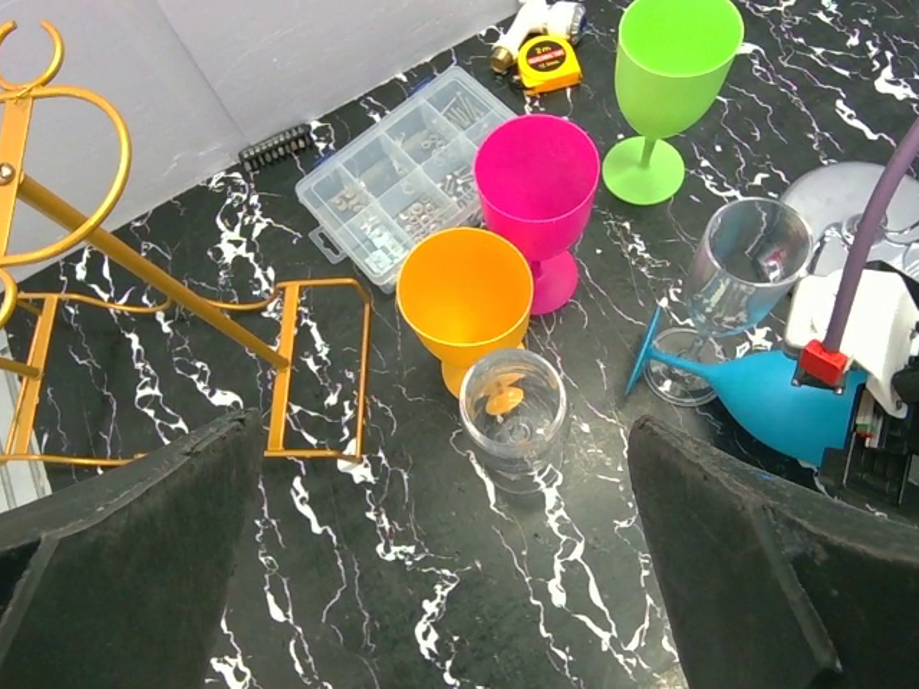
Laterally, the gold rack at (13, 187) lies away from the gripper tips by 17.4 cm left.
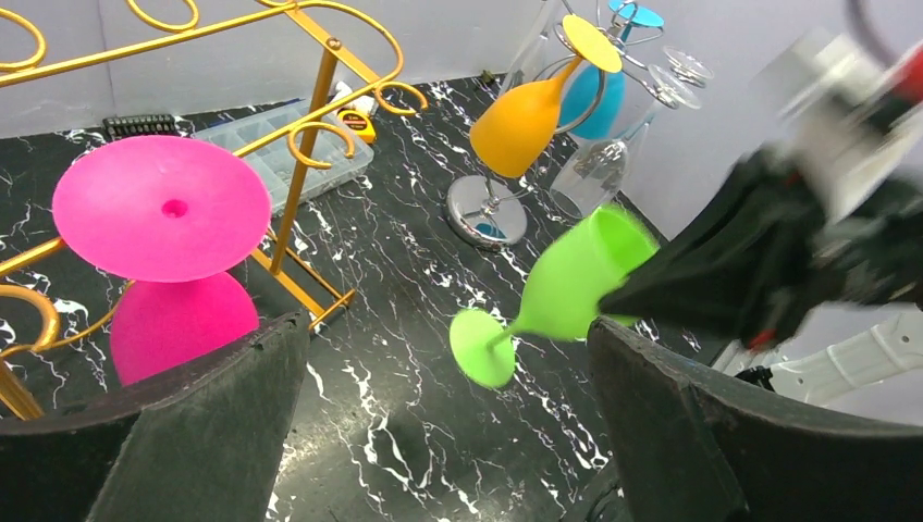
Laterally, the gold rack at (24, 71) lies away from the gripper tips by 17.9 cm left.
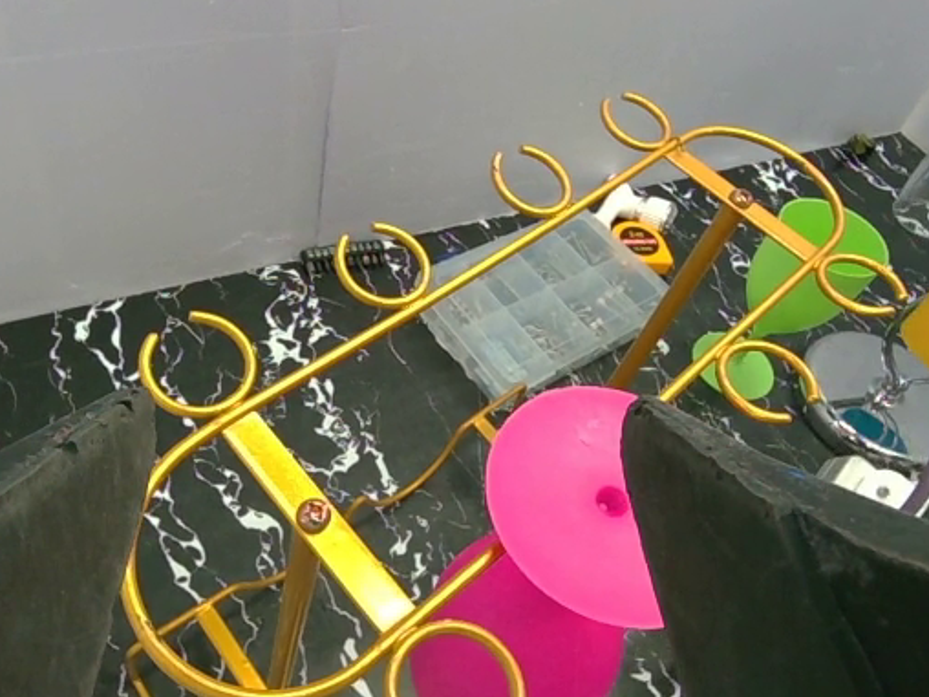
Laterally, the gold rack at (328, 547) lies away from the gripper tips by 1.6 cm left.
